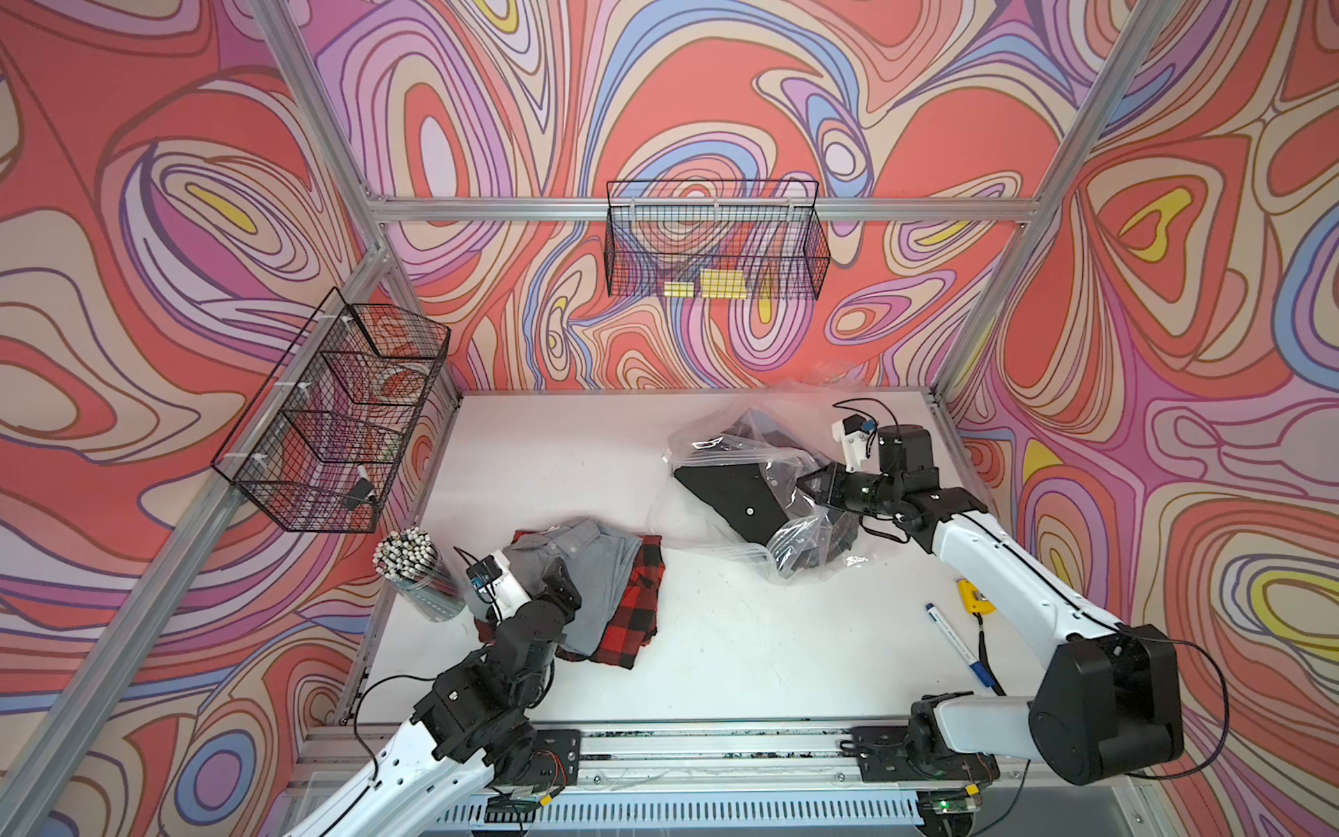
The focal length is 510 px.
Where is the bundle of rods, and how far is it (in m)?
(407, 559), 0.750 m
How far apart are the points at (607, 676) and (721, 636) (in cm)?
20.0
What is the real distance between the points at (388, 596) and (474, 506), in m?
0.402
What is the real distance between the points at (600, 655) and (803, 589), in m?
0.374
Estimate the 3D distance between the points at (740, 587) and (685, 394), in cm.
52.4
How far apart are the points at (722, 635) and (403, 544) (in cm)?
52.9
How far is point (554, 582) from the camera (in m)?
0.696
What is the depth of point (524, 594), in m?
0.670
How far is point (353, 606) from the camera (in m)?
0.888
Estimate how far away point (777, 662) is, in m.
0.839
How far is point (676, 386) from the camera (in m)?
1.268
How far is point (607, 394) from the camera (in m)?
1.273
